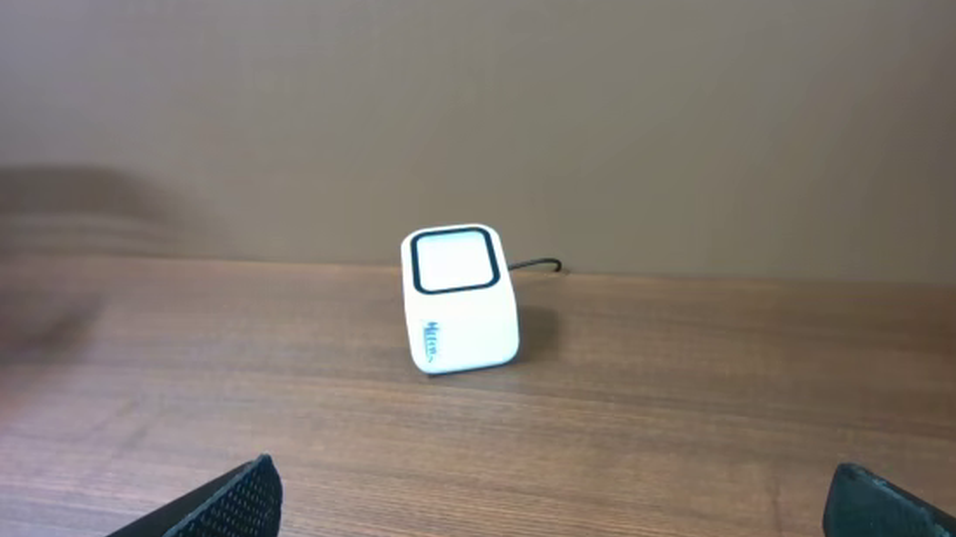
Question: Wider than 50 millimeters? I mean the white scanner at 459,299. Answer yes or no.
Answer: yes

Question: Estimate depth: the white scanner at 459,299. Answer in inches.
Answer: Approximately 18.4 inches.

